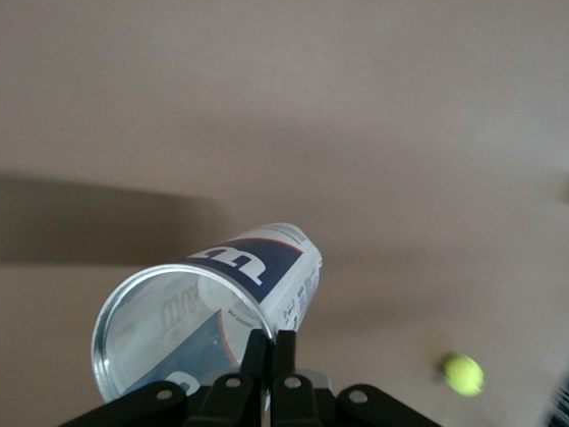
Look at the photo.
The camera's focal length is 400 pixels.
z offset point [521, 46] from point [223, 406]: 17.8 inches
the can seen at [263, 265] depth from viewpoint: 7.1 inches
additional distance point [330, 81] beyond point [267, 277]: 10.3 inches
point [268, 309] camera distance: 6.0 inches
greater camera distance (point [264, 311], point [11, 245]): point [11, 245]
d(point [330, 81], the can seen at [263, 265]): 12.2 inches
